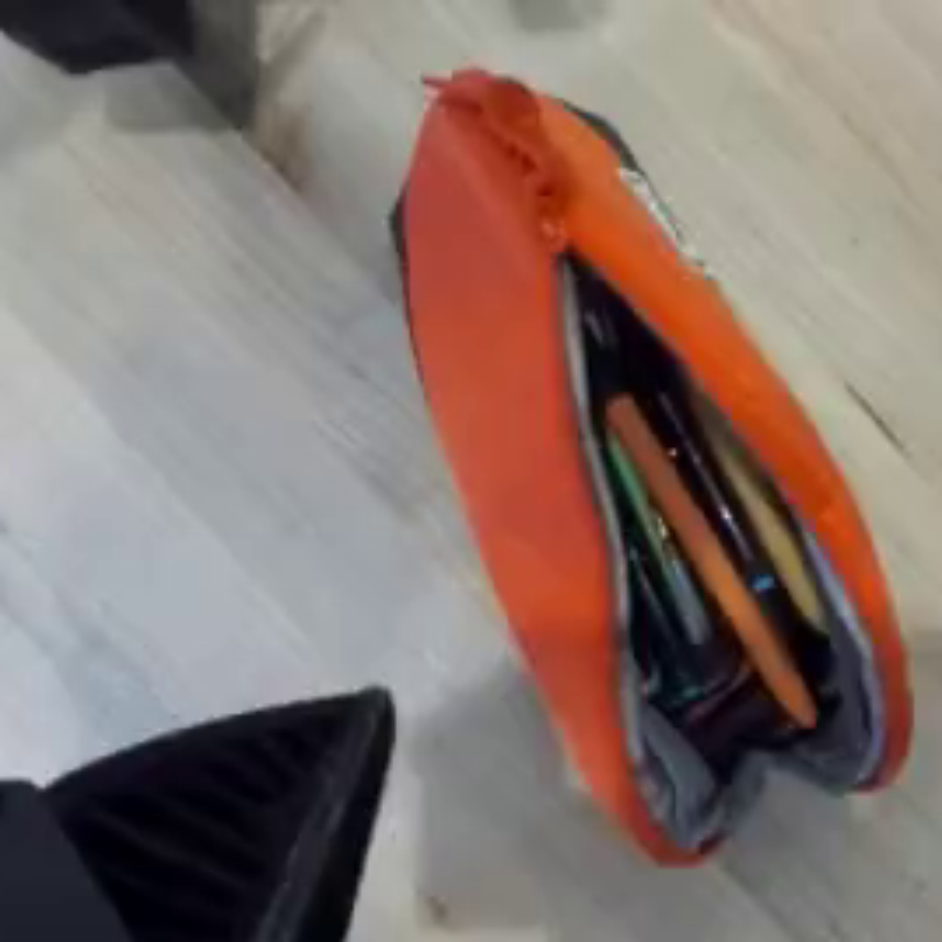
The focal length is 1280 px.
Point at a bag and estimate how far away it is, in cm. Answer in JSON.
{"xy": [527, 456], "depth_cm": 33.5}
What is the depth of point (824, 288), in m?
0.416
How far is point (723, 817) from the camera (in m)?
0.380
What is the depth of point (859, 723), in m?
0.362
